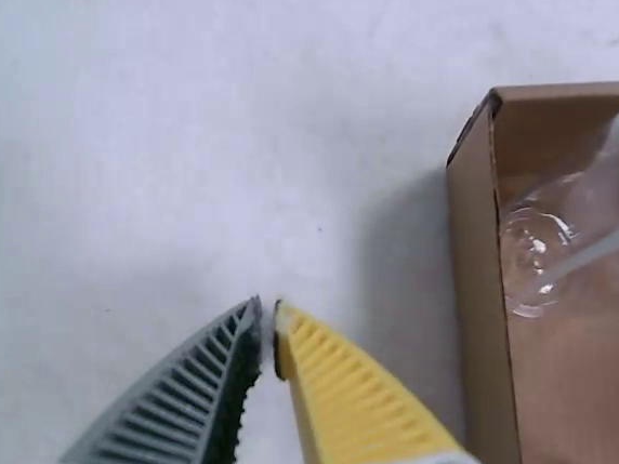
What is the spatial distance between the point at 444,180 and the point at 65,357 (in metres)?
0.154

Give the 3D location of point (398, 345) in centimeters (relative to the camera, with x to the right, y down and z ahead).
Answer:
(3.2, 4.0, 17.7)

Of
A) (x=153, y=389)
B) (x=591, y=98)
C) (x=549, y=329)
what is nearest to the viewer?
(x=153, y=389)

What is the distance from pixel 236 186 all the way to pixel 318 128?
4.0 centimetres

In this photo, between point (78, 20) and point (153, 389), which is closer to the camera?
point (153, 389)

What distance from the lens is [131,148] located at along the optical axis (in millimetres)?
191

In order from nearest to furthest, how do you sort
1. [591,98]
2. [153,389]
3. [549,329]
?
[153,389] → [591,98] → [549,329]

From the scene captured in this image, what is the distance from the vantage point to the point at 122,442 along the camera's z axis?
0.082 metres

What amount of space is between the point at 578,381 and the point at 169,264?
149 millimetres

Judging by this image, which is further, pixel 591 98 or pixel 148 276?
pixel 148 276

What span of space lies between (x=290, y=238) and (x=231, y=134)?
48mm

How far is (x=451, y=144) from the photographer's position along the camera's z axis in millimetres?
193

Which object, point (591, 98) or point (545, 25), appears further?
point (545, 25)

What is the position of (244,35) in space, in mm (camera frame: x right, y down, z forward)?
(-27, -80, 201)

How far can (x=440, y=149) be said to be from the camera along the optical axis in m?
0.194

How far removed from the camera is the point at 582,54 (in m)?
0.203

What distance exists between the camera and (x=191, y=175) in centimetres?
18.9

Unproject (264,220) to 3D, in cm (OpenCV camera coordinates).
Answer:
(-1.7, -0.5, 18.6)

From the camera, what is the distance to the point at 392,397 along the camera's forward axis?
0.316 ft

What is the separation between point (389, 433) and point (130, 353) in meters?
0.117

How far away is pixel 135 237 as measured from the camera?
0.605ft

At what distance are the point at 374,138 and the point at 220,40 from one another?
7.5 centimetres

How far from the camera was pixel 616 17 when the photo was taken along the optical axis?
0.206 meters
